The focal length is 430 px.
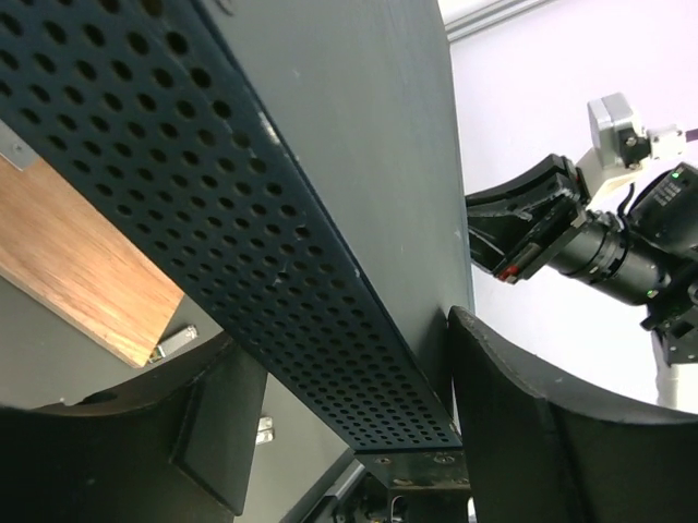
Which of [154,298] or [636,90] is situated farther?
[636,90]

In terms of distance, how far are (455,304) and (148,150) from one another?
13.2 centimetres

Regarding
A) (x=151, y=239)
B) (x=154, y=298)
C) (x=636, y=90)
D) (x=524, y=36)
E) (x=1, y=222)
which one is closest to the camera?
(x=151, y=239)

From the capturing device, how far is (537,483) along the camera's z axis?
0.234 ft

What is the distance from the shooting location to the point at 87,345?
0.34 m

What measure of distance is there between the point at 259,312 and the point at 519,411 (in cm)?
5.8

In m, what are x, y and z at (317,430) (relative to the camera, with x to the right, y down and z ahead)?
(-0.052, 0.241, 0.607)

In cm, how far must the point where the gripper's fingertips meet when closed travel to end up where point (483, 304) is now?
77.5

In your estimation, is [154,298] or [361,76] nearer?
[361,76]

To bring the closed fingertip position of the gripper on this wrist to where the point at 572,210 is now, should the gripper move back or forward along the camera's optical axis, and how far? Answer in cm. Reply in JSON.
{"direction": "forward", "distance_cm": 17.1}

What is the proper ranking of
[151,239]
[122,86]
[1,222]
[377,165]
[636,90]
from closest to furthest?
1. [122,86]
2. [151,239]
3. [377,165]
4. [1,222]
5. [636,90]

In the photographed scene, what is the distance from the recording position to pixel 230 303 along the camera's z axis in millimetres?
96

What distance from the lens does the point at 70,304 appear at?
32.7 cm

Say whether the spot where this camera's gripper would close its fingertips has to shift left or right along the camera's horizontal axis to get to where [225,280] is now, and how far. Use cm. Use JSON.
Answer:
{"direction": "left", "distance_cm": 2.8}

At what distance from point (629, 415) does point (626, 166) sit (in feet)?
0.97

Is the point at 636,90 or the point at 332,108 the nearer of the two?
the point at 332,108

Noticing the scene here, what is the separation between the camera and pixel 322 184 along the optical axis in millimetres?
74

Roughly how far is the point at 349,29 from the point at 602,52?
0.86 m

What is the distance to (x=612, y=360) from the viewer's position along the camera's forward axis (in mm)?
786

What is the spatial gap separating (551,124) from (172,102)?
880 millimetres

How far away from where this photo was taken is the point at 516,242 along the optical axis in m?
0.36

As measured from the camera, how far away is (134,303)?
37.7cm

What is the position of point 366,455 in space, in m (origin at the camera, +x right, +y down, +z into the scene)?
(0.005, 0.073, 0.159)

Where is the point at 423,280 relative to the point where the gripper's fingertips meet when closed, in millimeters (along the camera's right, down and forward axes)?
(20, -14, -20)

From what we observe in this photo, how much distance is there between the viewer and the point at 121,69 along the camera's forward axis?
59 mm

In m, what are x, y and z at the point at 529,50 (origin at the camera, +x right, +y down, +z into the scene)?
(0.335, -0.406, 0.808)

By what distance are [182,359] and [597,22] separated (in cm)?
94.3
